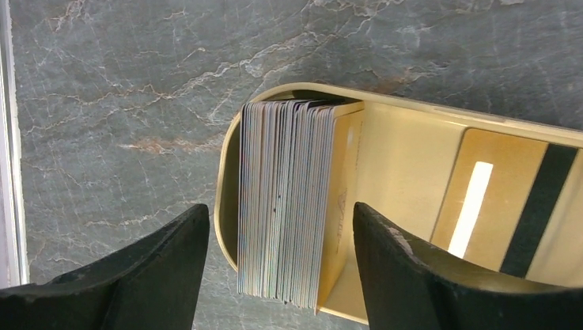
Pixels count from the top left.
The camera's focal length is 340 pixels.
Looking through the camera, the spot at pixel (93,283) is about 6.6 cm away.
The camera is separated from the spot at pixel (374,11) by 16.6 cm.
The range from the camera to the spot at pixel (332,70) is 17.6 cm.
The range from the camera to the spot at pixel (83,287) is 6.3 cm.
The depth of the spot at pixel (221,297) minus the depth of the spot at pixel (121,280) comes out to 15.6 cm.
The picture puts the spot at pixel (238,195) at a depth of 13.8 cm.
